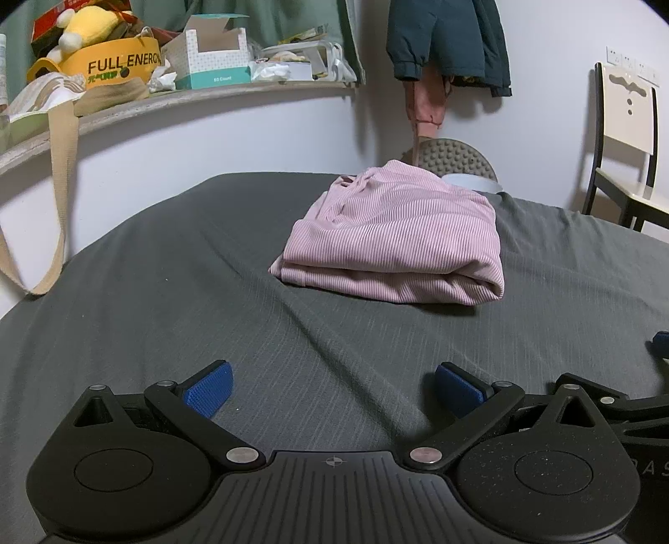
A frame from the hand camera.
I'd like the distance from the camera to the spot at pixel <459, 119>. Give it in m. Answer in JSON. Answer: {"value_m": 1.181}
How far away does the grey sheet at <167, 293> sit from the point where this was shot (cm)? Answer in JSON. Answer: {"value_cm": 20.8}
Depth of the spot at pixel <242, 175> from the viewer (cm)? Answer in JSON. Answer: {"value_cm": 44.6}
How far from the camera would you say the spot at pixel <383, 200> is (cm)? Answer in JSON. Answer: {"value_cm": 22.7}
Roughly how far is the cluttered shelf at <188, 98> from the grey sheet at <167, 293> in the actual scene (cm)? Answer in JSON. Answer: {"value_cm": 34.1}
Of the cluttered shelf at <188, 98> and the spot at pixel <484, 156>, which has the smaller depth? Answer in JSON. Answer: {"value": "cluttered shelf at <188, 98>"}
